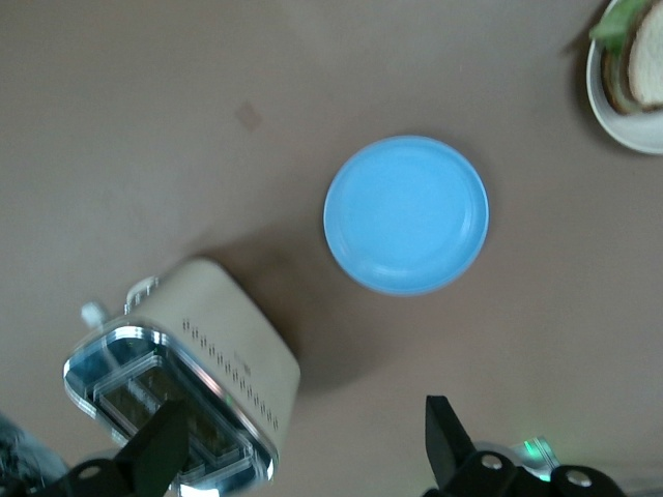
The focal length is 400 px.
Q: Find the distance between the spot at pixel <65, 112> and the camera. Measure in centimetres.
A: 50.0 centimetres
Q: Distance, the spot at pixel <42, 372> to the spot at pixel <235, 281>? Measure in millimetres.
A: 399 millimetres
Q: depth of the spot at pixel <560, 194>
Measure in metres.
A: 0.486 metres
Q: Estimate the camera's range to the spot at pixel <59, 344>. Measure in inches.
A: 25.3 inches
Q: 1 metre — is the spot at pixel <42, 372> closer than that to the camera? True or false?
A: true
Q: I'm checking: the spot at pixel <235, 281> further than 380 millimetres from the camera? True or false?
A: true
